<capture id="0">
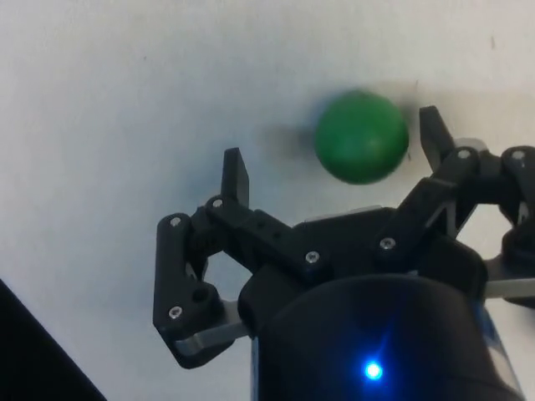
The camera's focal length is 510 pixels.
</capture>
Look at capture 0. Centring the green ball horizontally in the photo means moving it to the left.
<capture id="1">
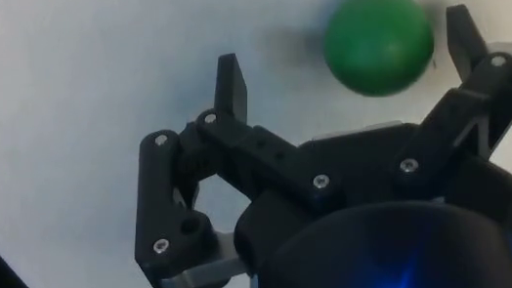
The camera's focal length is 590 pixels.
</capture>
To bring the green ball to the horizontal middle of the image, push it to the left.
